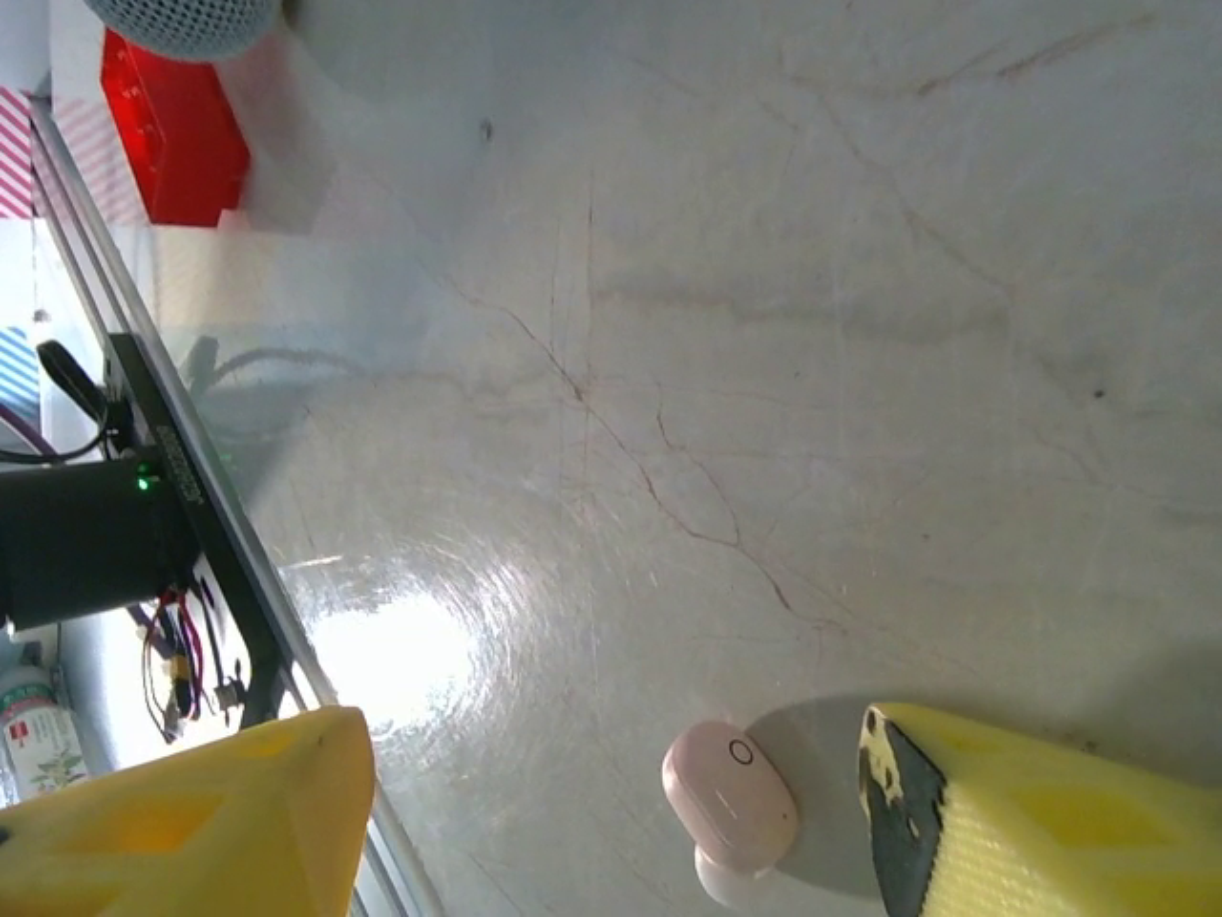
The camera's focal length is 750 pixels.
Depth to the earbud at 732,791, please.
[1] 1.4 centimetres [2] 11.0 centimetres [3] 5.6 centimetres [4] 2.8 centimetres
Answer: [2] 11.0 centimetres
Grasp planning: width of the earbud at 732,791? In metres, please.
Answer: 0.016 metres
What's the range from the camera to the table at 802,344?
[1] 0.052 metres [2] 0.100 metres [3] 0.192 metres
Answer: [2] 0.100 metres
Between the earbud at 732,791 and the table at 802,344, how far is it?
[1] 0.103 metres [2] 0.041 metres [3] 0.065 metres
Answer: [3] 0.065 metres
